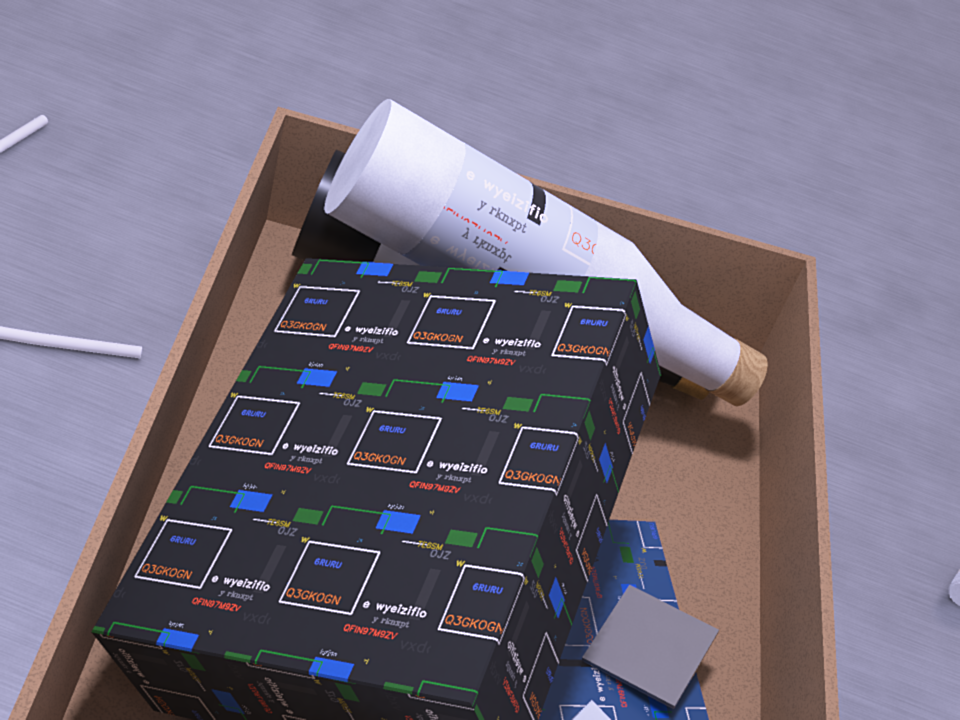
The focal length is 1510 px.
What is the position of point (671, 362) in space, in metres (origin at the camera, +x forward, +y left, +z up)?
(0.746, -0.094, -0.001)

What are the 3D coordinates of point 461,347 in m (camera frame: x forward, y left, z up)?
(0.620, 0.008, 0.005)

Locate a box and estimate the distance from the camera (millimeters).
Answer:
(392, 500), 573 millimeters

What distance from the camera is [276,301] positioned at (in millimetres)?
800

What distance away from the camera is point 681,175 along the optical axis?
983 millimetres

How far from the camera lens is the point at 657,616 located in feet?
2.227

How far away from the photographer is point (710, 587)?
2.385 ft

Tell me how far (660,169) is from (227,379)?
0.361m

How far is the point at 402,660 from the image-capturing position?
522 mm

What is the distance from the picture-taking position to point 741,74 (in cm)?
109.6

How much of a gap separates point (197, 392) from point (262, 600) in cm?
20.6

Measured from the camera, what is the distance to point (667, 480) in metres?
0.773

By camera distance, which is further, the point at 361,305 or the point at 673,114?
the point at 673,114

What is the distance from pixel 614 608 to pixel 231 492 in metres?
0.189

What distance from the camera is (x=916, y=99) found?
1131mm

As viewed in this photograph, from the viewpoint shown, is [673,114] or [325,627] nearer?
[325,627]

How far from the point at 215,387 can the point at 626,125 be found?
38.9cm

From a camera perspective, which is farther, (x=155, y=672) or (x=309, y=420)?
(x=309, y=420)
